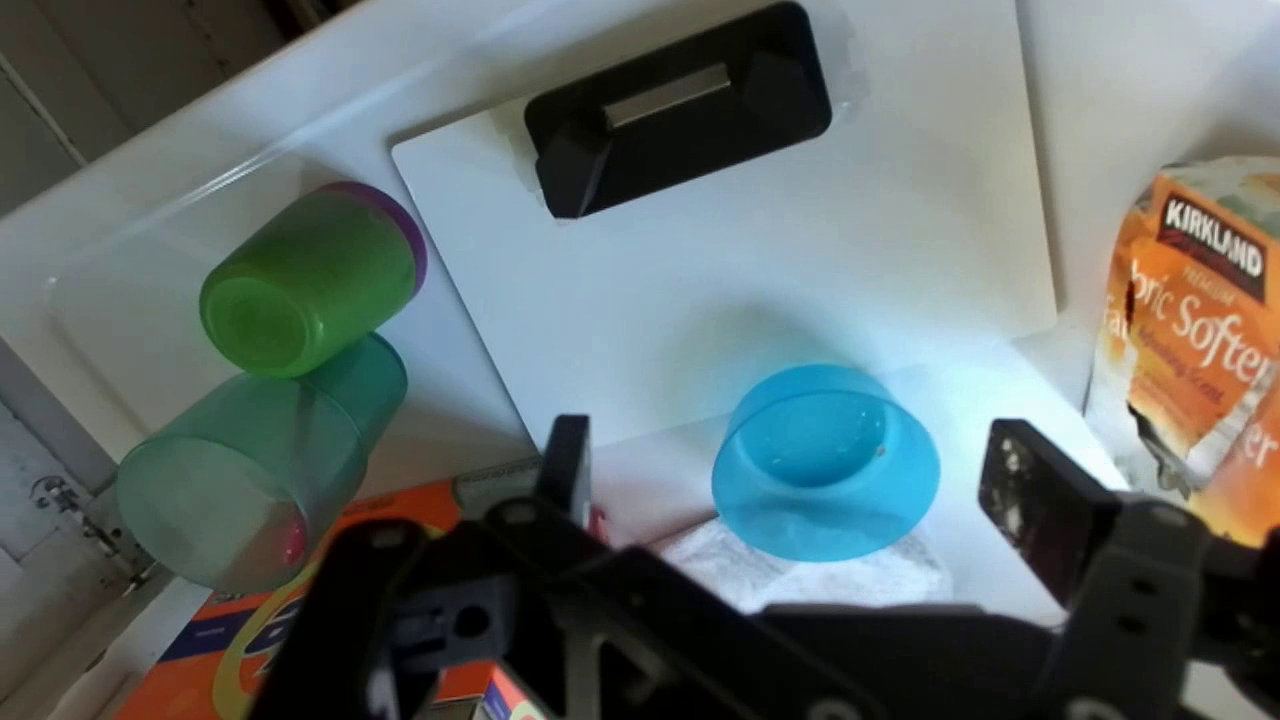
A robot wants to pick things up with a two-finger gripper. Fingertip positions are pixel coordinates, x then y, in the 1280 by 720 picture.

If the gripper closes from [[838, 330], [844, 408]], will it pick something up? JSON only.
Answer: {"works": true}

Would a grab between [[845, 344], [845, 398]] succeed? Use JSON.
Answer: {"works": true}

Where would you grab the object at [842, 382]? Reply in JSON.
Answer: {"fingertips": [[797, 331], [809, 409]]}

